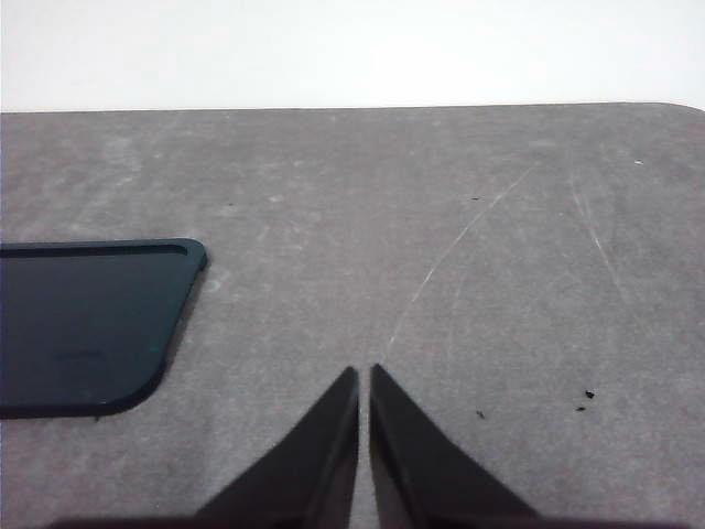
<question>What is the distance between the camera and the spot at (87, 342)? Tell me briefly.</question>
<answer>Approximately 29.2 cm.</answer>
<question>What is the distance between the camera and the spot at (503, 251)? Tell me briefly.</question>
<answer>Approximately 37.9 cm.</answer>
<question>What is the distance between the camera and the black tray at (83, 330)? Tell me briefly.</question>
<answer>Approximately 30.0 cm.</answer>
<question>What is the distance between the camera and the spot at (445, 109)? Tell me briefly.</question>
<answer>Approximately 67.5 cm.</answer>
